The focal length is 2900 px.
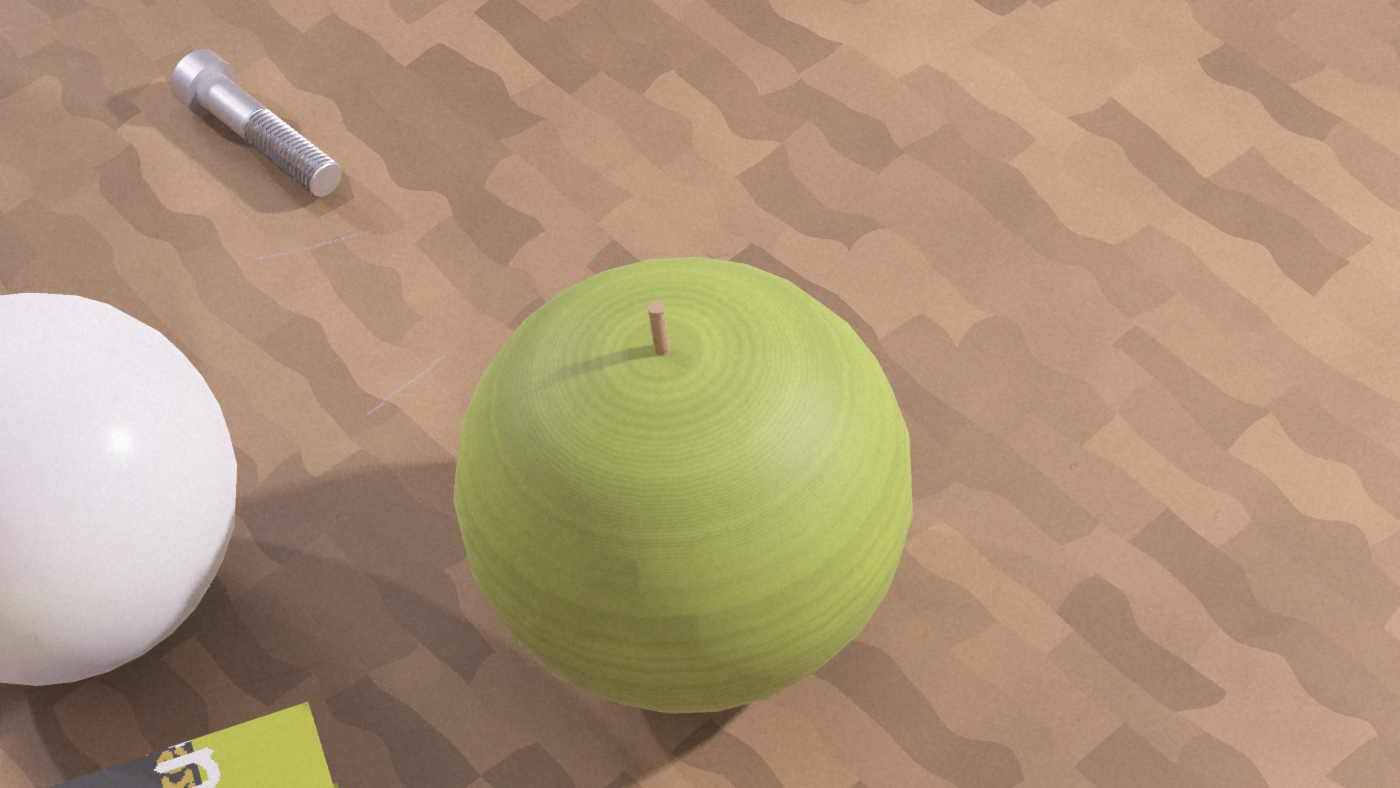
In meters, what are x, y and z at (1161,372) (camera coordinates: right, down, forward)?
(0.084, -0.004, 0.531)

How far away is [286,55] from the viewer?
60.5 cm

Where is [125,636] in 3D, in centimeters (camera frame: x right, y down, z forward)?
(-9.5, 4.0, 48.0)

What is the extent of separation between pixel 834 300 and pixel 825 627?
0.344 feet

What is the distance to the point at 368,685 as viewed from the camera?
50.4 centimetres

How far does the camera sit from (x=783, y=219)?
22.18 inches

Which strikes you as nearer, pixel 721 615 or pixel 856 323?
pixel 721 615

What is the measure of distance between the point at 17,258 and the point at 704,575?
0.643ft

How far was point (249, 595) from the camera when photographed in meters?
0.518

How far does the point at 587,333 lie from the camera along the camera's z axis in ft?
1.508

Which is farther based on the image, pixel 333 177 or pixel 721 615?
pixel 333 177

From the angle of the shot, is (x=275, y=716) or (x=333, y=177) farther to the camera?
(x=333, y=177)

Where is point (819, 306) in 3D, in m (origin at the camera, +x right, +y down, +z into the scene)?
(0.019, -0.014, 0.472)

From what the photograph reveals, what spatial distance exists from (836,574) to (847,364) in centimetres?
3.4

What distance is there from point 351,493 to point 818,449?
0.377 feet

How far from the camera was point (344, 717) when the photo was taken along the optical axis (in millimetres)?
500

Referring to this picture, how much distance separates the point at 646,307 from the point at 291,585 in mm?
99

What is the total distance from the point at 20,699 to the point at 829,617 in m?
0.149

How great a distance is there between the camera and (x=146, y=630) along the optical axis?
48.3 centimetres

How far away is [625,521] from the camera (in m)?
0.445

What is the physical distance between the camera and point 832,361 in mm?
460
